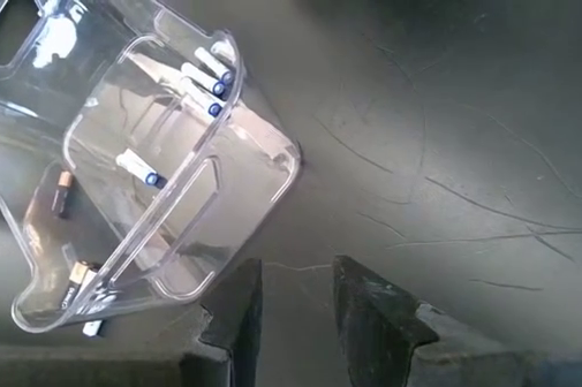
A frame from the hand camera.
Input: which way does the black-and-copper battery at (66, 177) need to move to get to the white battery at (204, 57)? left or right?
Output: right
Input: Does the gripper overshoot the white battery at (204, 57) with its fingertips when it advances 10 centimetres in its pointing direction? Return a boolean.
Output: false
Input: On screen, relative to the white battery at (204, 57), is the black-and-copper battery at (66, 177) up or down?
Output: down
